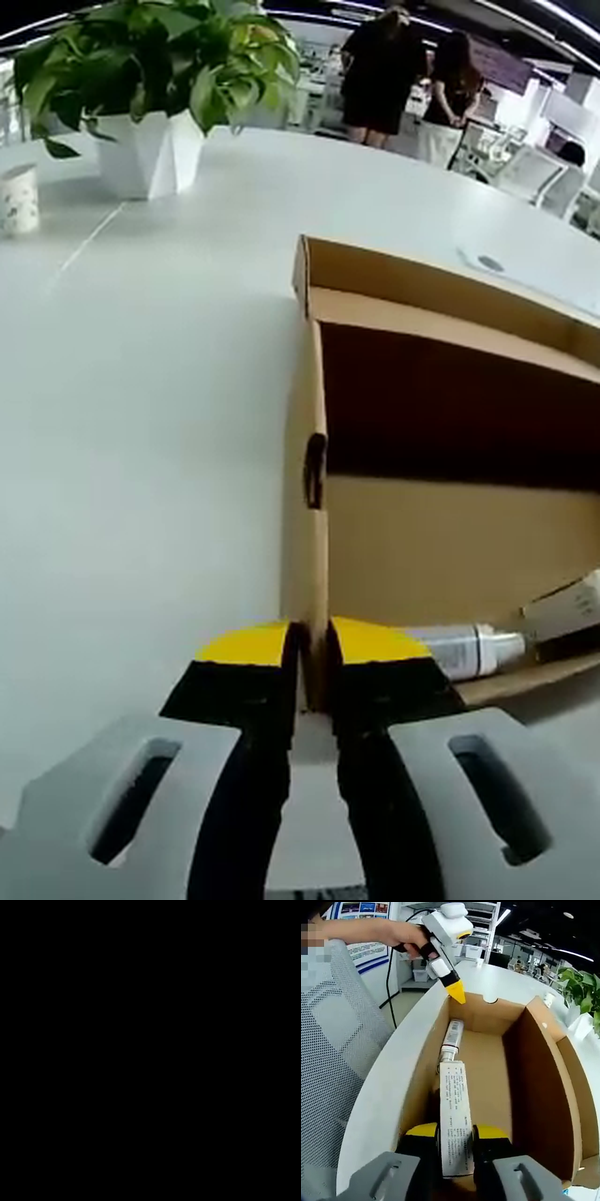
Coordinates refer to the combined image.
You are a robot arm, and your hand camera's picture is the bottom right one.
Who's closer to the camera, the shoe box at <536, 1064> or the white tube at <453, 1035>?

shoe box

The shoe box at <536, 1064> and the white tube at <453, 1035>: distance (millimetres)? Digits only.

145

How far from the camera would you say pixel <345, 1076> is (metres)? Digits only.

0.182

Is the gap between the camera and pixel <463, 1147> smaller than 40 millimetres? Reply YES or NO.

NO

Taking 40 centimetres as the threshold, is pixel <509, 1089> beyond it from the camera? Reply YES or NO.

NO

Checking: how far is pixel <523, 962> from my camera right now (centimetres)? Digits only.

438.4

